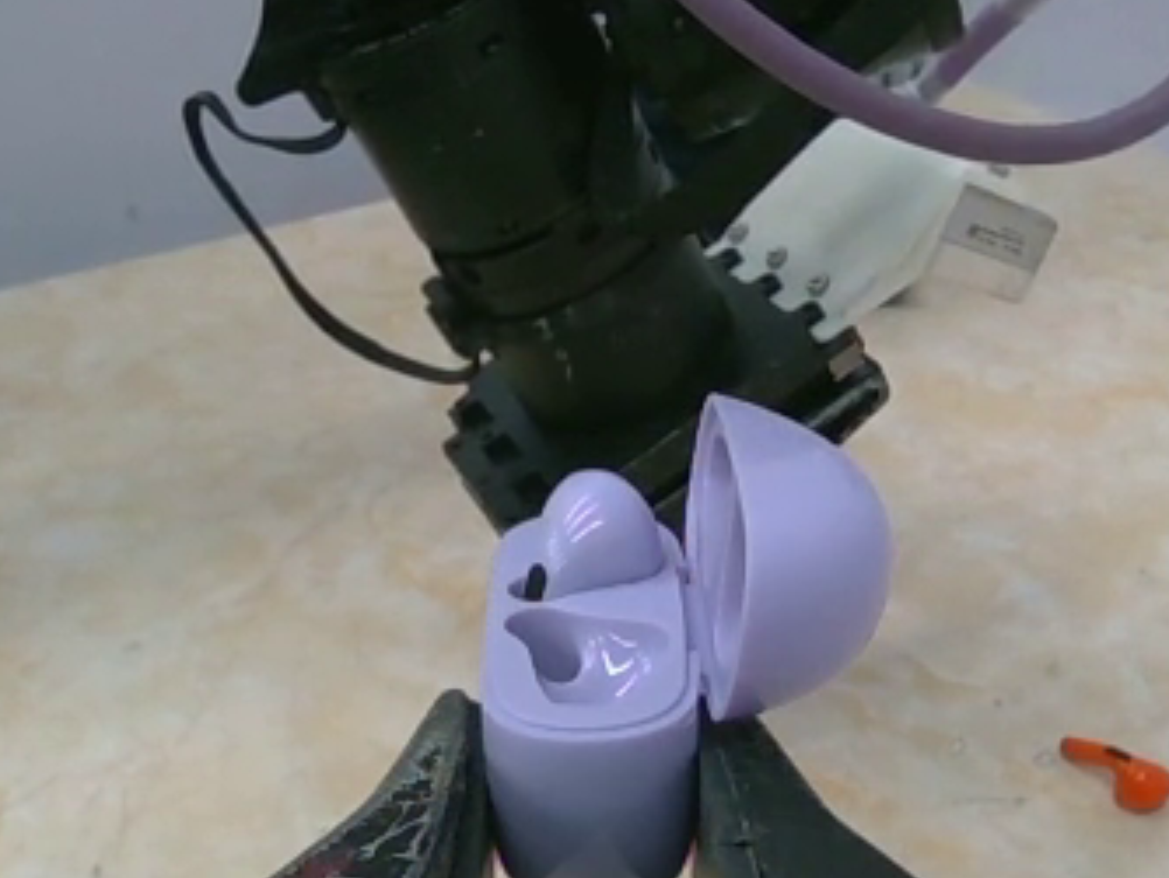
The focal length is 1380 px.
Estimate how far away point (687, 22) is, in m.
0.252
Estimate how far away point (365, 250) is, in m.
0.687
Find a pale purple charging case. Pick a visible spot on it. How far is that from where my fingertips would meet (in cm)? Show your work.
Where the fingertips would meet: at (619, 726), depth ~ 14.9 cm
Pale purple charging case: at (736, 624), depth ~ 12.1 cm
Ahead = object depth - fingertip depth = 12.1 - 14.9 = -2.8 cm
Right of the fingertips ~ 1.1 cm
Down from the fingertips ~ -1.3 cm
Total distance = sqrt(ahead**2 + right**2 + down**2) = sqrt((-2.8)**2 + 1.1**2 + (-1.3)**2) = 3.3 cm
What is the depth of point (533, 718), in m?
0.121
